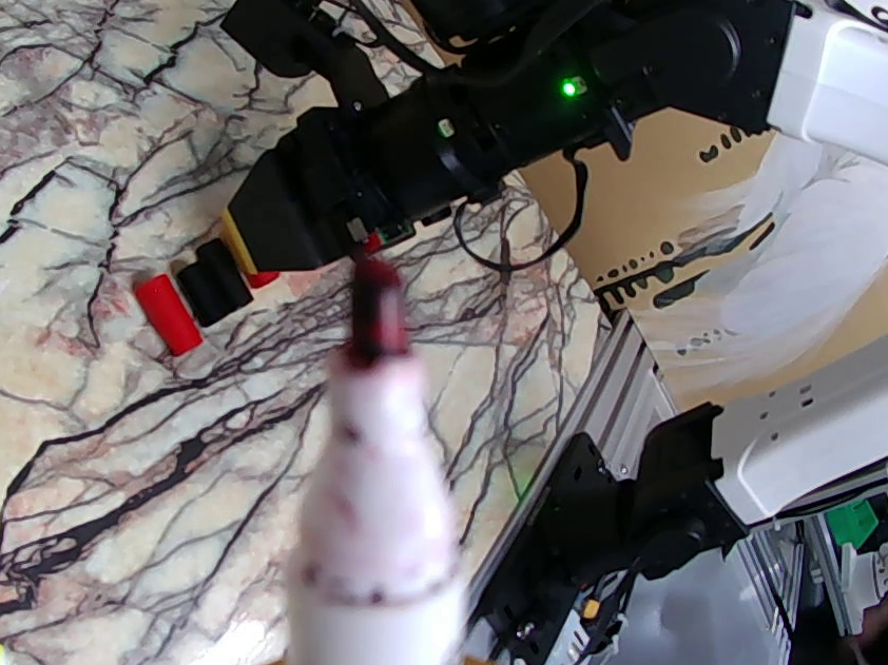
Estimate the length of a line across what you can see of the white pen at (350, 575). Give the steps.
Physical size ≈ 1.4 cm
Edges: (288, 575), (464, 577)
Size in pixels = sqrt((464 - 288)^2 + (577 - 575)^2) = 176 px
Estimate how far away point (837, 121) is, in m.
0.217
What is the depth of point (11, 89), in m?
0.308
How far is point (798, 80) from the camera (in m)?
0.214
